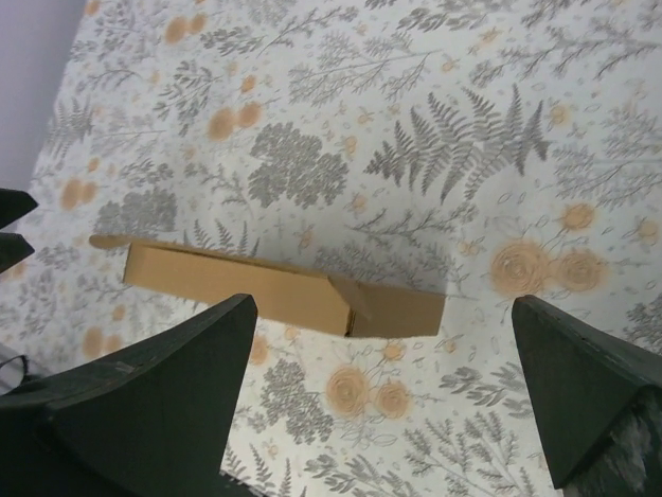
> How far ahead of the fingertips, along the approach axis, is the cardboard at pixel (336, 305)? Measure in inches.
Roughly 2.0 in
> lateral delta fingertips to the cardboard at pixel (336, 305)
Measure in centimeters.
2.6 cm to the left
